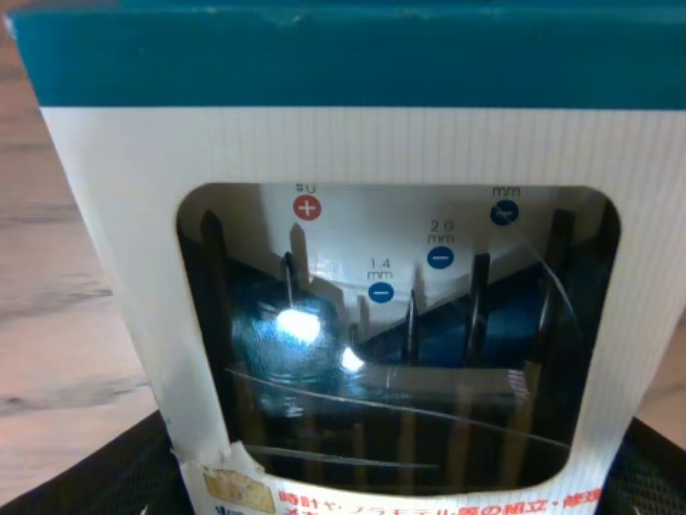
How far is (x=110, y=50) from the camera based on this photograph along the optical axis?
0.04m

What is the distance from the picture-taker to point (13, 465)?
0.421 feet

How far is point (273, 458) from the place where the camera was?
73 mm

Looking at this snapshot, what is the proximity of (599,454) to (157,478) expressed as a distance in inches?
2.65

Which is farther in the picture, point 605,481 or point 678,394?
point 678,394

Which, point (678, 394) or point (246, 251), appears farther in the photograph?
point (678, 394)

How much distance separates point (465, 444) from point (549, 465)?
1.3 cm

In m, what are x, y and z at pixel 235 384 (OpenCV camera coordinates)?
(-0.016, 0.019, 0.071)

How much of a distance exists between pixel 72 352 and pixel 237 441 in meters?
0.06

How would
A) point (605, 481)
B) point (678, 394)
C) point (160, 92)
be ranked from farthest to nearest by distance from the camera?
point (678, 394)
point (605, 481)
point (160, 92)

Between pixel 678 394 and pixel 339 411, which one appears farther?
pixel 678 394

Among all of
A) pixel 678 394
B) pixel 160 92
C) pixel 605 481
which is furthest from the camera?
pixel 678 394

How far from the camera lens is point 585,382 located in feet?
0.19

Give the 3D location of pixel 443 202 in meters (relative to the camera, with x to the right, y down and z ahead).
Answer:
(0.014, -0.008, 0.065)

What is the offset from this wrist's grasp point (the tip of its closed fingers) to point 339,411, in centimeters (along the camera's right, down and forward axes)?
(-0.9, -1.1, -2.2)

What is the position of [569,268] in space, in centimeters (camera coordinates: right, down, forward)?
(3.0, 0.1, 6.0)

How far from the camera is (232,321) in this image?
7.1cm

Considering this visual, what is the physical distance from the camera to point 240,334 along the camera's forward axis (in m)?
0.07

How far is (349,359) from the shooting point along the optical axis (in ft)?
0.24

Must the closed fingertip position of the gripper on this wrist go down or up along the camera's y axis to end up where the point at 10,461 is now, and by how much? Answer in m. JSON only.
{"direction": "down", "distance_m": 0.018}

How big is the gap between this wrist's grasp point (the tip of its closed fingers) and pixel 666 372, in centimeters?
6.4

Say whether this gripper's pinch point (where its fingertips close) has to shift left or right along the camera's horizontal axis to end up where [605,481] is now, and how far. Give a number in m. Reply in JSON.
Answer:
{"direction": "right", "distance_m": 0.032}

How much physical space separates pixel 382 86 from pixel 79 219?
0.07 meters

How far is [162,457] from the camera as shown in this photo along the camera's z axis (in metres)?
0.07

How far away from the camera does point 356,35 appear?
0.137ft

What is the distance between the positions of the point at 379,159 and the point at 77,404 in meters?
0.10
